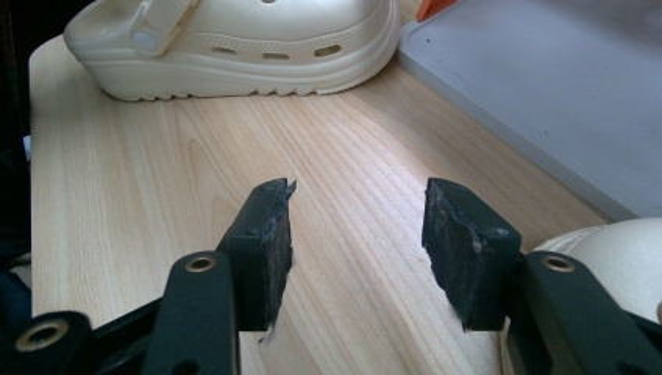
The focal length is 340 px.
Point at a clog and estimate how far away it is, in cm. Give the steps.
Location: (160, 49)
Edges: (71, 50), (394, 50)
Apparent size = 394 - 71 = 323 px
Real size ~ 24.0 cm
Distance = focal length * real size / apparent size = 340 * 24.0 / 323 = 25.3 cm
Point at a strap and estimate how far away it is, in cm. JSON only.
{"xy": [152, 28], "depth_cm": 22.7}
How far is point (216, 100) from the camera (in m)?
0.267
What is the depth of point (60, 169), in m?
0.262
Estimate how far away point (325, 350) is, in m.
0.159
